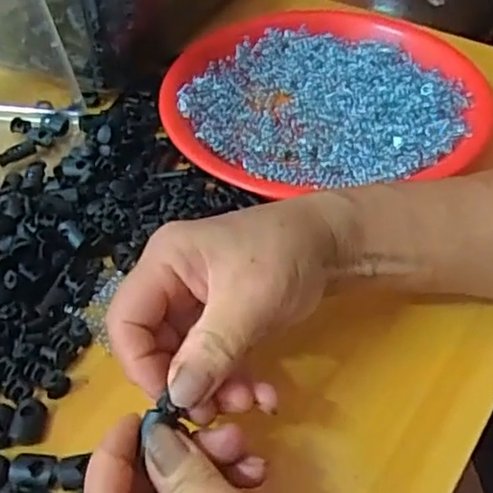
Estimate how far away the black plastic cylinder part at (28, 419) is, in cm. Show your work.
Opposite edges: (28, 398), (28, 445)
Actual span ≈ 2.3 cm
Apparent span = 445 - 398 = 47 px
Focal length ≈ 610 px
Distance = focal length · actual span / apparent span = 610 · 2.3 / 47 = 29.9 cm
